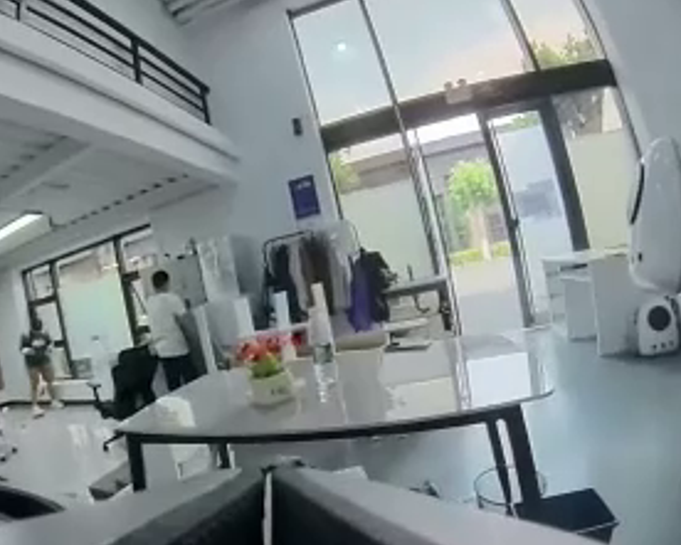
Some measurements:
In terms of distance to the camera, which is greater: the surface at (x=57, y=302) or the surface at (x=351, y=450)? surface at (x=57, y=302)
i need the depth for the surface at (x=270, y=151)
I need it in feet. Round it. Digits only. 14
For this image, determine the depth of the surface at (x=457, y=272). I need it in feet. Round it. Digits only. 14
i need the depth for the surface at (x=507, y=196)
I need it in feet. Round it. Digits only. 13
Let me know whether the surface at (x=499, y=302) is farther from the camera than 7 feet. yes
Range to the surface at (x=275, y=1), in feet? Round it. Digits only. 14
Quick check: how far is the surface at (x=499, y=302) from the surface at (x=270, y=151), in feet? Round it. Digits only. 10
